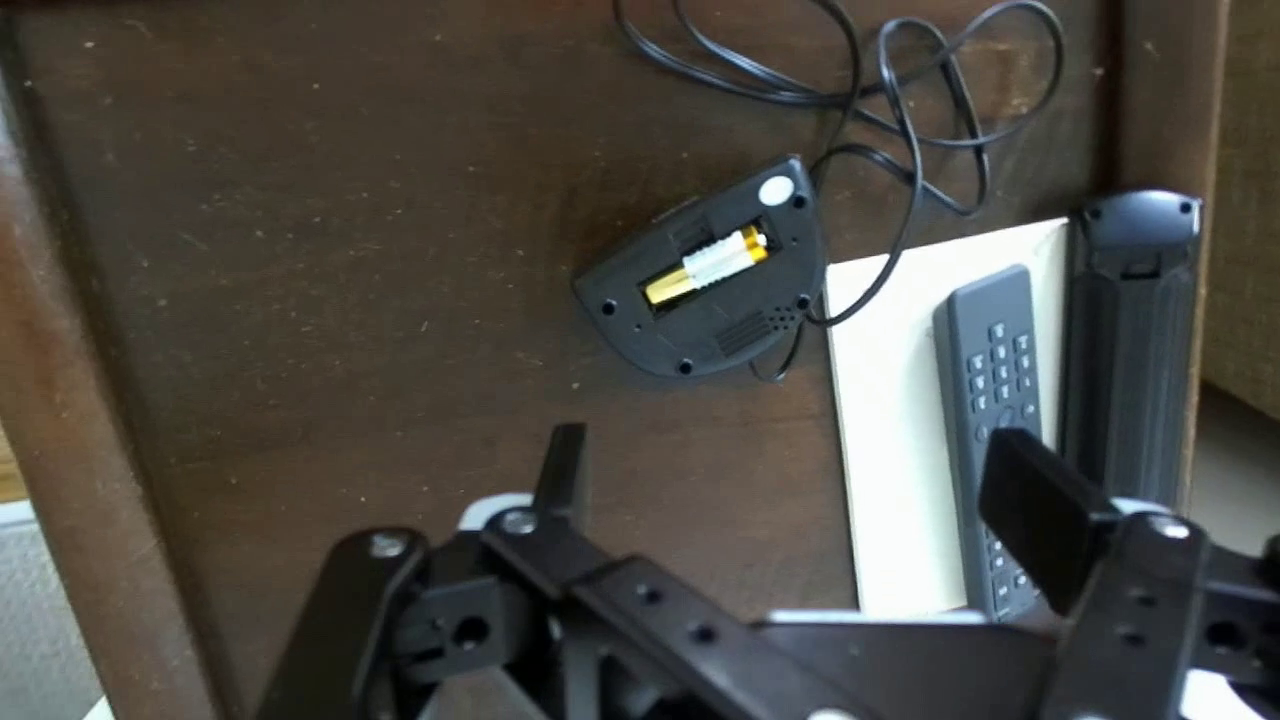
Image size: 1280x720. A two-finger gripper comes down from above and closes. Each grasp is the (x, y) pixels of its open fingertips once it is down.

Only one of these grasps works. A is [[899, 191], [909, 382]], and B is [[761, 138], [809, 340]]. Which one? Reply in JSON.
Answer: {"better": "B", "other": "slips"}

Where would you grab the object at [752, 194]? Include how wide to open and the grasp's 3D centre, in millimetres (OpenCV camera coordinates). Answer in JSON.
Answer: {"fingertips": [[758, 138], [812, 340]], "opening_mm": 90, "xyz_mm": [60, -51, 311]}

